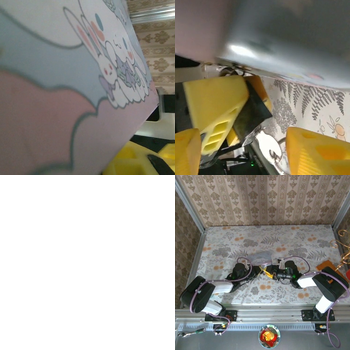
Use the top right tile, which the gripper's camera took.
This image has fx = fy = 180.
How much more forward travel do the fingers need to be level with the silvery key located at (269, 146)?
17.9 cm.

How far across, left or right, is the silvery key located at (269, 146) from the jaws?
5.3 cm right.

